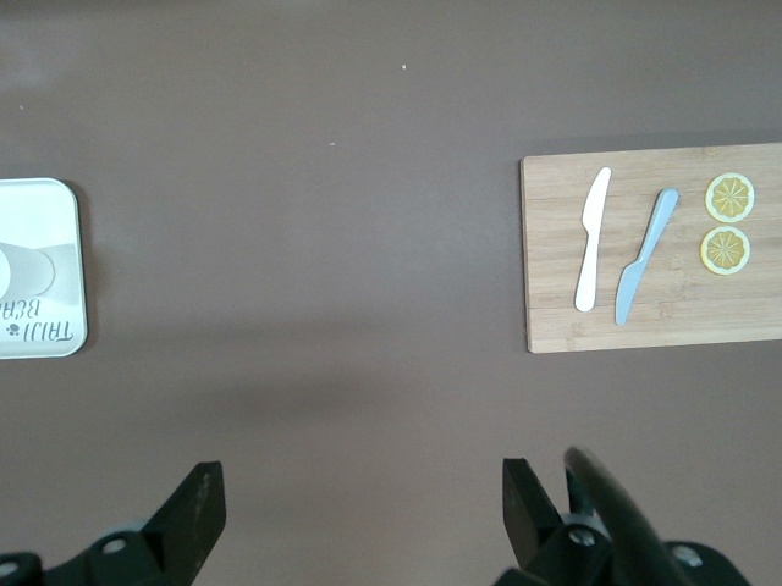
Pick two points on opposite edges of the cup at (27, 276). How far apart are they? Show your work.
True size ~ 5.9 cm
Edge pixels: (27, 248), (27, 298)
Size in pixels = 298 - 248 = 50 px
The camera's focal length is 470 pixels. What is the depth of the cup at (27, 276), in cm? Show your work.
Depth = focal length * true size / size in pixels = 470 * 5.9 / 50 = 55.5 cm
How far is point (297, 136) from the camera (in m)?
0.576
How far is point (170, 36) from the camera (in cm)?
56.9
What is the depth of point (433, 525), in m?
0.602
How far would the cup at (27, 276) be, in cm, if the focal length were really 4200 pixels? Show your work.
Depth = focal length * true size / size in pixels = 4200 * 5.9 / 50 = 495.6 cm
